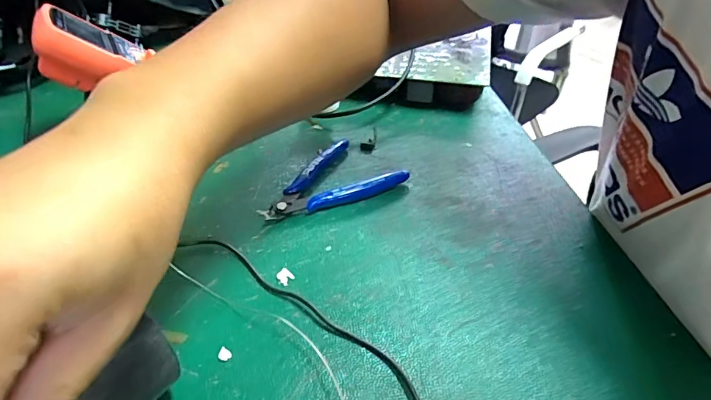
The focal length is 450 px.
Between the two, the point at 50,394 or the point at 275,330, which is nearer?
the point at 50,394

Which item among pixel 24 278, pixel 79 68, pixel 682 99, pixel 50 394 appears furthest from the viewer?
pixel 79 68

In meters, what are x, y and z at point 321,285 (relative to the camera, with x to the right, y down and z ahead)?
(-0.023, 0.056, 0.292)

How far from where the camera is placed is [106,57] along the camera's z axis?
353 mm

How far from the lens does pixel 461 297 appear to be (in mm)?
289

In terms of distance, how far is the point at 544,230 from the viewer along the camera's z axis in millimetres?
339

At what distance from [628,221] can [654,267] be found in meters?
0.030

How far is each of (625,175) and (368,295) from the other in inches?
6.77

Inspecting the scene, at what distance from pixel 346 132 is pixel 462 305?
22.4 centimetres

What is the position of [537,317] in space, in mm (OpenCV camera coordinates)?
(109, 71, 279)

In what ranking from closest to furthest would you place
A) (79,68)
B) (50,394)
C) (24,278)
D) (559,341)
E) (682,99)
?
1. (24,278)
2. (50,394)
3. (682,99)
4. (559,341)
5. (79,68)

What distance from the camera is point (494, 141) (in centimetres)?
43.9

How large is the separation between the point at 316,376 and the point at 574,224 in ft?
0.728

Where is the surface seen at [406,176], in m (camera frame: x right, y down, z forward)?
(0.042, -0.020, 0.376)

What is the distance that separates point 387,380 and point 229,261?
0.132m

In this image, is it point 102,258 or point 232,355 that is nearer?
point 102,258

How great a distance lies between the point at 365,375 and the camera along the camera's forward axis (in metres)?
0.246

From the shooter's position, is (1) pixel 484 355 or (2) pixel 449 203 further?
(2) pixel 449 203

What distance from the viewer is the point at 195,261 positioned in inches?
11.87

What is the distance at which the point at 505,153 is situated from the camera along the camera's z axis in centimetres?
42.0

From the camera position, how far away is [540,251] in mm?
323

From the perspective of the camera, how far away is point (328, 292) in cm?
28.8

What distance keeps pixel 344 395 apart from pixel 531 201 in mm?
219
